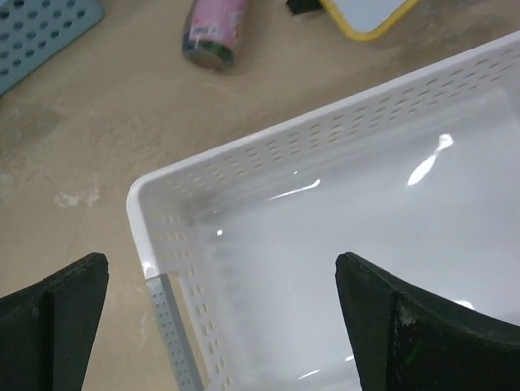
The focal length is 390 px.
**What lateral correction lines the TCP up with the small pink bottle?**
0.005 m left

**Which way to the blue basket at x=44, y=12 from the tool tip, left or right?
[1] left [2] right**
[1] left

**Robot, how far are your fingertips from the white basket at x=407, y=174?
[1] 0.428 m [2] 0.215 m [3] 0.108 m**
[2] 0.215 m

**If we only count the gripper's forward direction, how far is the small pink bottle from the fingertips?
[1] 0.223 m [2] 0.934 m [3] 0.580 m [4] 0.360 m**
[1] 0.223 m

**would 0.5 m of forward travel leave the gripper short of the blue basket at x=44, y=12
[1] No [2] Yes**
[1] No

